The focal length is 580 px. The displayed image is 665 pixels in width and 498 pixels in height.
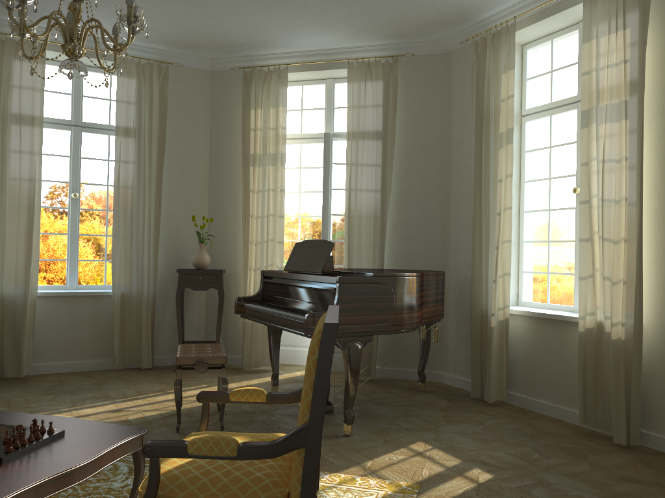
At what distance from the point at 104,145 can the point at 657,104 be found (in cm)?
554

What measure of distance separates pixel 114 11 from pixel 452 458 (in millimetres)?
4971

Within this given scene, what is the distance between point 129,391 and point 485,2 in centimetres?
480

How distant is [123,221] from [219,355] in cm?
277

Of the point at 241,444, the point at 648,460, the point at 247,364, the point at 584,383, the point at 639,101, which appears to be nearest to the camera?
the point at 241,444

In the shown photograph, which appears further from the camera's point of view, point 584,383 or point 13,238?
point 13,238

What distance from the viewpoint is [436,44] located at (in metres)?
6.08

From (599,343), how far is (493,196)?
1.55 m

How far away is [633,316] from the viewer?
405 cm

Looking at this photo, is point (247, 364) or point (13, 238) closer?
point (13, 238)

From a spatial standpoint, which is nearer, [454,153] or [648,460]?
[648,460]

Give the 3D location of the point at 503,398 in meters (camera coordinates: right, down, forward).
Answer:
(1.50, 1.31, 5.05)

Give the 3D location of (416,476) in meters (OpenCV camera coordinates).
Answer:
(0.50, 1.35, 3.41)

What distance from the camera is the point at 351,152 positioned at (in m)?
6.15

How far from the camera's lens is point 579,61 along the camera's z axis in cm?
501

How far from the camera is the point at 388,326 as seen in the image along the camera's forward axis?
427cm

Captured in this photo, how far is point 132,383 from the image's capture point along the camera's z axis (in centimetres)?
568

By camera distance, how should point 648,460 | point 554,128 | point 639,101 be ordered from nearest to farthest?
point 648,460
point 639,101
point 554,128

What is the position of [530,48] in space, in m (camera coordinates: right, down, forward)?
(1.90, -1.93, 5.52)

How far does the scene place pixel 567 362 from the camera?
4695 mm

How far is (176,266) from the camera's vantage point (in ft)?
22.0

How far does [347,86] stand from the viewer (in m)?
6.75

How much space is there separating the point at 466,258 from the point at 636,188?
1.96m
